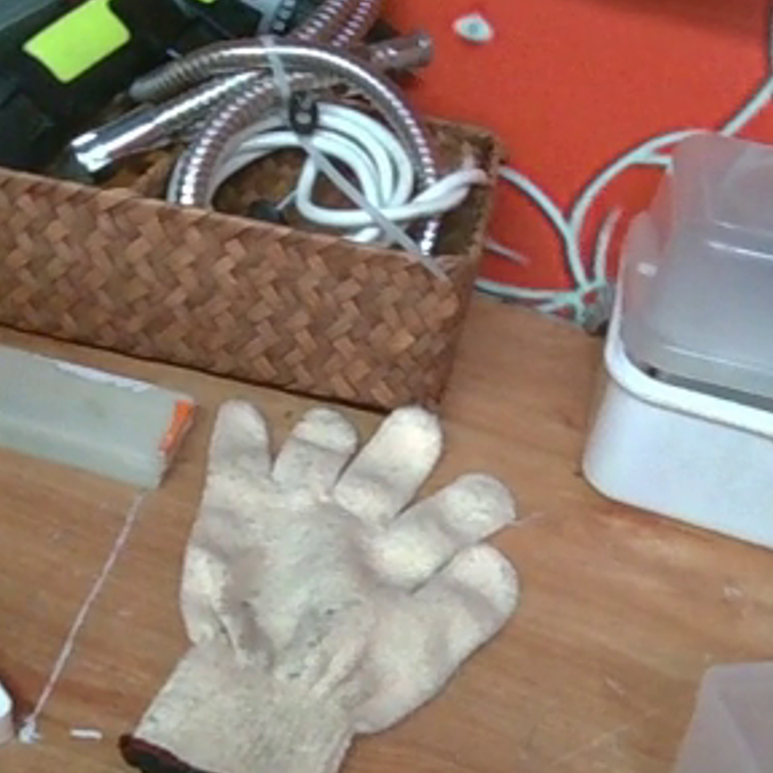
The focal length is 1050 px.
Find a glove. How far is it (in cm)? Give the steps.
Pixel: (336, 602)
Edge pixels: (183, 571), (468, 655)
Apparent size = sqrt((468 - 183)^2 + (655 - 571)^2) = 297 px
Physical size ≈ 11.1 cm
Distance = focal length * physical size / apparent size = 1050 * 11.1 / 297 = 39.2 cm
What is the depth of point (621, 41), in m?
0.547
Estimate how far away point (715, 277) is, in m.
0.409
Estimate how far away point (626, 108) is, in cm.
56.4
